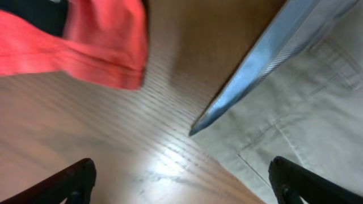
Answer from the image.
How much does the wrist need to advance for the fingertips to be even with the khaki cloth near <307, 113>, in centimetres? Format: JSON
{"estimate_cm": 6.9}
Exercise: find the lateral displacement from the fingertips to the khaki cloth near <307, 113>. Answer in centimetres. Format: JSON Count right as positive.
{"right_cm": 11.0}
